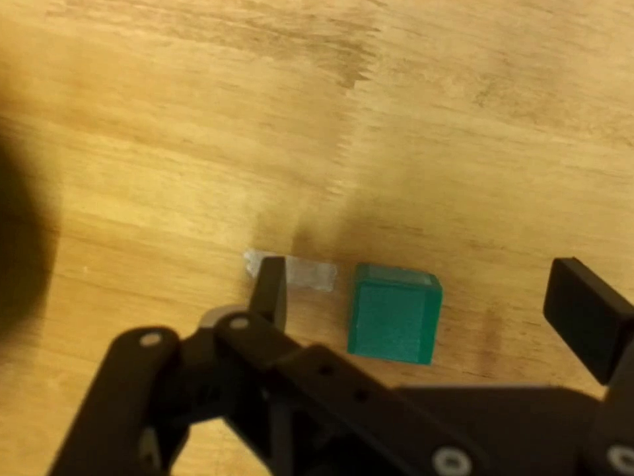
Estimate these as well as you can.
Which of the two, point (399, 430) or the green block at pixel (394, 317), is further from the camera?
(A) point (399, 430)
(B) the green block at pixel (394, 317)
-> B
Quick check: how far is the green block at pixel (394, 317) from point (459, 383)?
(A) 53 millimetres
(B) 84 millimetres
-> A
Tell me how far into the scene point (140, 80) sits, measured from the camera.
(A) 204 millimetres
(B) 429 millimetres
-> A
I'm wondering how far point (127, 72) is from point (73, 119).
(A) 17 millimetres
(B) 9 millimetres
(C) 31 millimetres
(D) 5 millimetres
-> C
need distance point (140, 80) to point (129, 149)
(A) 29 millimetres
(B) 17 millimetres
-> A
